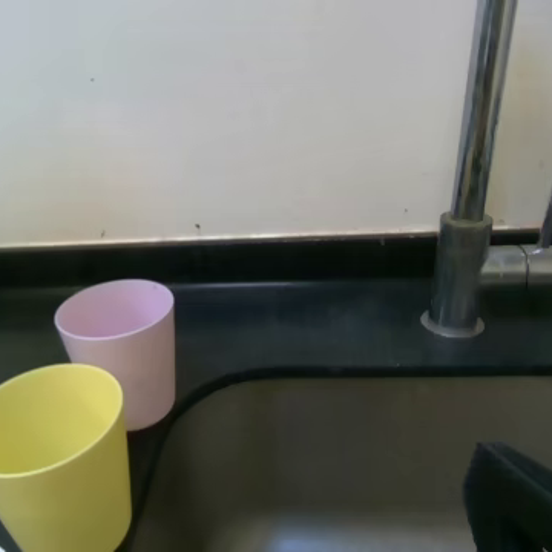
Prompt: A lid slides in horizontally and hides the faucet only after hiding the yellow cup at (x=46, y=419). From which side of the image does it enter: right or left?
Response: Left.

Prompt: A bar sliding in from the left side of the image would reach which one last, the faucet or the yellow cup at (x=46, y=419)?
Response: The faucet.

